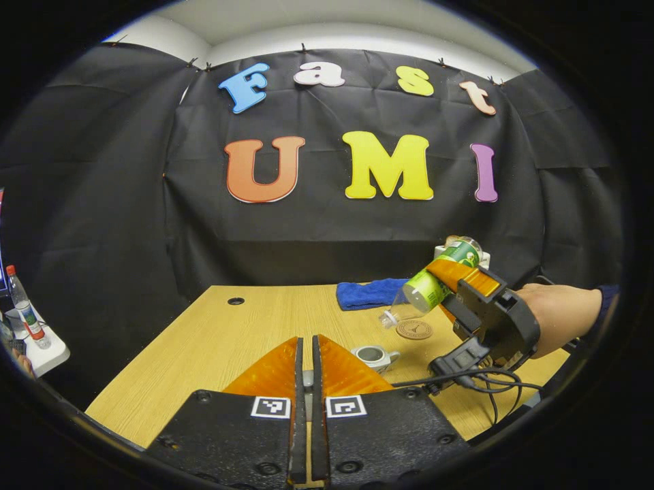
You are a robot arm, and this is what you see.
Compute the depth of the blue cloth at (368,294) in camera coordinates. Roughly 59.0 cm.
Hey, which is nearer the camera, the surface at (340,173) or the table at (250,327)? The table at (250,327).
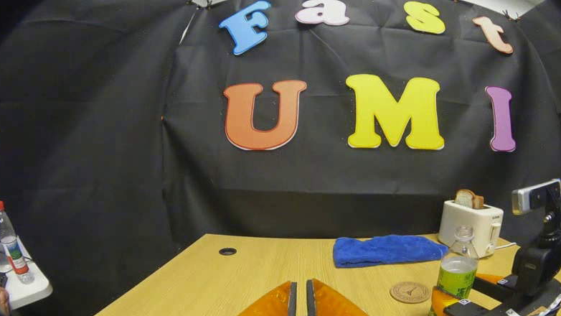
Compute the depth of the round coaster at (411,293) in camera coordinates. Roughly 31.5 cm.
Hey, which is nearer the camera, the surface at (215,123) or the bottle at (457,276)? The bottle at (457,276).
